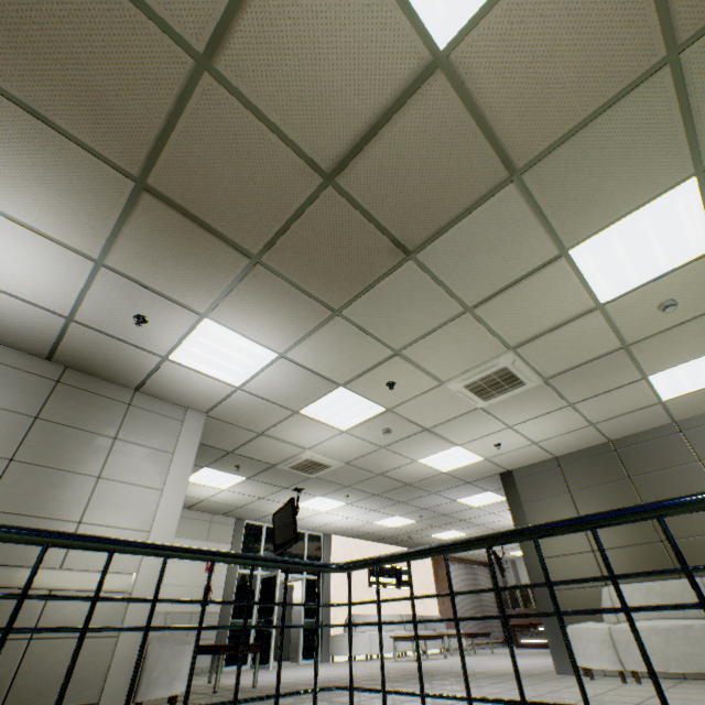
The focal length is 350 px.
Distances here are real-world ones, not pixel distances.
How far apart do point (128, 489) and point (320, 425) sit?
8.87 ft

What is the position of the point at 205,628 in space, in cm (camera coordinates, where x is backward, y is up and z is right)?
(-175, -137, -73)

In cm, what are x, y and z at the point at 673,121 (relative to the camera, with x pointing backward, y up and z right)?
(-242, 159, 221)

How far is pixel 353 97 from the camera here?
226 cm

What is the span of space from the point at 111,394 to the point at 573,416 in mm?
6904

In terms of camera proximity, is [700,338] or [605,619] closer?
[700,338]

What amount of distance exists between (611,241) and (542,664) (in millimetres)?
8628

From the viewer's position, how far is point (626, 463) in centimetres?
628

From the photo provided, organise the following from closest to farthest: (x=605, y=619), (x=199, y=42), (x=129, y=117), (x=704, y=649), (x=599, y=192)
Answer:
1. (x=199, y=42)
2. (x=129, y=117)
3. (x=599, y=192)
4. (x=704, y=649)
5. (x=605, y=619)

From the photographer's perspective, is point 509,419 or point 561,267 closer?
point 561,267

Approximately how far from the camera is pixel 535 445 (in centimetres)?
666

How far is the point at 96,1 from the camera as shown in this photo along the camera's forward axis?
1.89 m

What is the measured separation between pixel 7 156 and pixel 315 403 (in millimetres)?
3967

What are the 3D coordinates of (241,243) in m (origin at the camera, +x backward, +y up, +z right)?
(-3.08, 0.95, -0.97)

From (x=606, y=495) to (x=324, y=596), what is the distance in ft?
28.3

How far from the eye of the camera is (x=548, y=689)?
4.38m

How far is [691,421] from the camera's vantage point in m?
5.89

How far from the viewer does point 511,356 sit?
4.39m

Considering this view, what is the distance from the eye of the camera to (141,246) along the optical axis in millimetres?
3074

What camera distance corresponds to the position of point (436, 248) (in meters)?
3.17

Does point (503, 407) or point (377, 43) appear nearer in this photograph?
point (377, 43)

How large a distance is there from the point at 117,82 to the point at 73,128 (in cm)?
49

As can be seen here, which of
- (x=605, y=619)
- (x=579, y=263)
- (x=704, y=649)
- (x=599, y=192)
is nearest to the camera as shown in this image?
(x=599, y=192)
